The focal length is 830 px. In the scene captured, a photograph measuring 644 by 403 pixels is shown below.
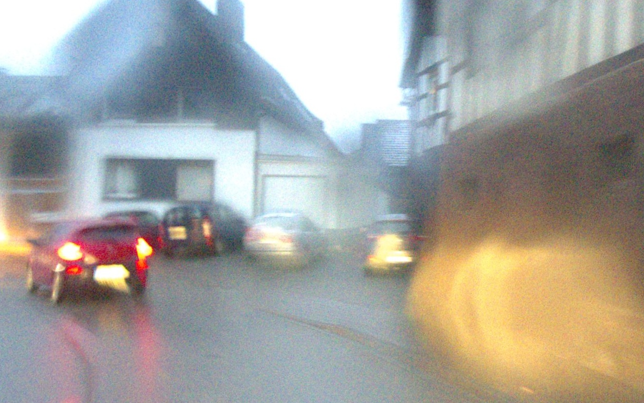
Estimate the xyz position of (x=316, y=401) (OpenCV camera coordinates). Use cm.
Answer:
(-5, 170, 737)

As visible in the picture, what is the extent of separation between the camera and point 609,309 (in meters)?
7.84

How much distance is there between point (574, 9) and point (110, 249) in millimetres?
9099

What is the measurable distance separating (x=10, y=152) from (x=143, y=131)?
18.4 ft

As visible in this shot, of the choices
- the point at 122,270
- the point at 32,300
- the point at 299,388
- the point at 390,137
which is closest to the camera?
the point at 299,388

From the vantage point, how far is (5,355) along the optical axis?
9.78 m

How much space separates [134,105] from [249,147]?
14.6ft

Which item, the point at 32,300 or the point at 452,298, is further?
the point at 32,300

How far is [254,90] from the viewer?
94.5 feet

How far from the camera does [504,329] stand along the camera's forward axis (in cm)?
1031

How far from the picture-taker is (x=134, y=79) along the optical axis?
30.0 metres

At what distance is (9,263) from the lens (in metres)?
31.8

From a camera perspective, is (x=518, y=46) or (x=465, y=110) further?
(x=465, y=110)

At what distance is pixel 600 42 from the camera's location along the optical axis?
8.16 m

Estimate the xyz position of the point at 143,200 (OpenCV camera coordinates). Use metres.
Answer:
(-6.32, -0.02, 29.69)

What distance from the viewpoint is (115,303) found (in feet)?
47.9

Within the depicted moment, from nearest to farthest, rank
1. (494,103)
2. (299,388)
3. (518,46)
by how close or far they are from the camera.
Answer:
(299,388), (518,46), (494,103)

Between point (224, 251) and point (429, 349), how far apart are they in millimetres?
15953

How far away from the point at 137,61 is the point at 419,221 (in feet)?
46.0

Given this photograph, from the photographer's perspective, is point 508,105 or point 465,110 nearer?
point 508,105

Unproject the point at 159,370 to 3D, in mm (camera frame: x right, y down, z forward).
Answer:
(-1699, 1682, 8693)

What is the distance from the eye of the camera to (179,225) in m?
24.3

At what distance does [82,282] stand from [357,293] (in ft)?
17.7
